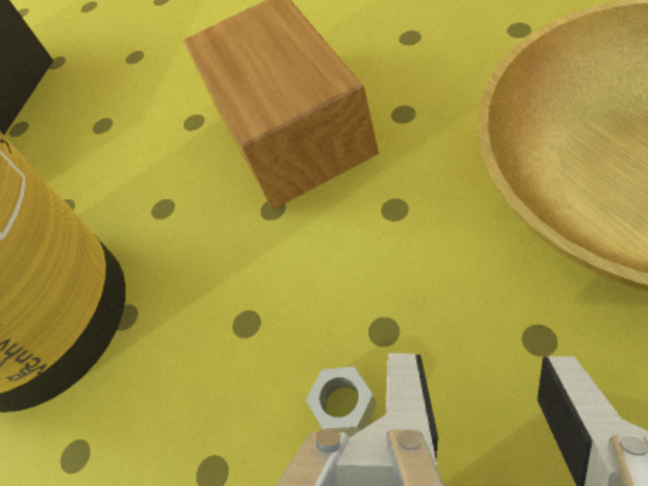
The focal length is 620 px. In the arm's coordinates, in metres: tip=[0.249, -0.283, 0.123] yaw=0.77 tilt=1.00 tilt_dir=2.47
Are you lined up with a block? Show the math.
Block: pixel (284, 98)
Where the gripper would land if it went straight down: (480, 410)
Offset right in the image ~ -0.050 m
Offset up in the image ~ 0.090 m
Image right, in the arm's axes = (cos(yaw), sin(yaw)) = (cos(0.77), sin(0.77)) = (0.718, 0.696)
Image up, in the arm's axes = (-sin(yaw), cos(yaw)) = (-0.696, 0.718)
Move = offset right * image right + offset up * image up = -0.050 * (0.718, 0.696) + 0.090 * (-0.696, 0.718) = (-0.099, 0.030) m
New position = tip + move = (0.249, -0.283) + (-0.099, 0.030) = (0.150, -0.253) m
Length of the move = sqrt((-0.099)**2 + 0.030**2) = 0.103 m
Lined up (within 0.02 m)? 0.103 >= 0.02, so no
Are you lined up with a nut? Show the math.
Nut: pixel (332, 384)
Where the gripper would land if it went straight down: (480, 410)
Offset right in the image ~ -0.040 m
Offset up in the image ~ 0.006 m
Image right, in the arm's axes = (cos(yaw), sin(yaw)) = (cos(0.77), sin(0.77)) = (0.718, 0.696)
Image up, in the arm's axes = (-sin(yaw), cos(yaw)) = (-0.696, 0.718)
Move = offset right * image right + offset up * image up = -0.040 * (0.718, 0.696) + 0.006 * (-0.696, 0.718) = (-0.033, -0.024) m
New position = tip + move = (0.249, -0.283) + (-0.033, -0.024) = (0.216, -0.307) m
Length of the move = sqrt((-0.033)**2 + (-0.024)**2) = 0.041 m
Lined up (within 0.02 m)? 0.041 >= 0.02, so no
